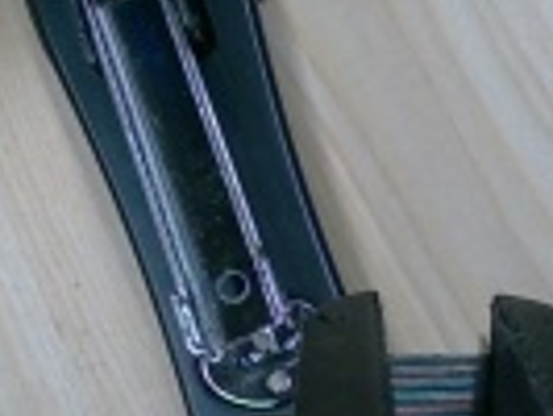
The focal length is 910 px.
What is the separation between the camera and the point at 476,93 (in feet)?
0.703

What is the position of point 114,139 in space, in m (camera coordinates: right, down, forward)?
(-0.035, -0.015, 0.208)

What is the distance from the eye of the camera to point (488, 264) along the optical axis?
7.99 inches

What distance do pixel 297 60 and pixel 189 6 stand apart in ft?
0.127

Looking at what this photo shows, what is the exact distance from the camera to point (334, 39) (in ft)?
0.732

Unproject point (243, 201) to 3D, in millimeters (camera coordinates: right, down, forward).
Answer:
(-6, -1, 195)

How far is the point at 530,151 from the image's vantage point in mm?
209

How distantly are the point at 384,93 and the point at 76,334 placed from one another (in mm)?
92

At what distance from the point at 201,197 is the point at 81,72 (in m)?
0.044

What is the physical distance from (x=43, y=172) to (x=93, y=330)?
41 mm

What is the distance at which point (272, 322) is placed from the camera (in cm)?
18.9

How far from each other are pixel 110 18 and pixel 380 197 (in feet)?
0.230

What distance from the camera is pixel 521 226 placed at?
20.4 cm

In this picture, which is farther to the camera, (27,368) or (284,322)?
(27,368)

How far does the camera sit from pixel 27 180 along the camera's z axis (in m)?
0.225

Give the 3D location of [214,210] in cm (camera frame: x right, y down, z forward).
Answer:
(-1.3, 0.1, 19.5)

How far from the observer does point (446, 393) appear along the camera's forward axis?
9.4 cm

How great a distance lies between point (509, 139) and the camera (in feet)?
0.689
